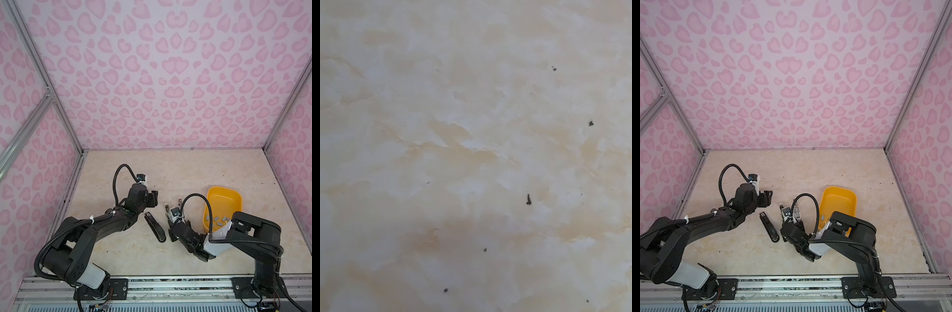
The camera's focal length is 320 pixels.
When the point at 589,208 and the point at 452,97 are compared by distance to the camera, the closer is the point at 589,208.
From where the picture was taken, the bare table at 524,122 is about 24.3cm away.
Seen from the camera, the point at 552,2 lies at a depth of 31.6cm.
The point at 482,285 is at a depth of 18.5cm.
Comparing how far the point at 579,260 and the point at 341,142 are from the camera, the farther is the point at 341,142.
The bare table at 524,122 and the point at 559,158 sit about 3.7cm from each other.
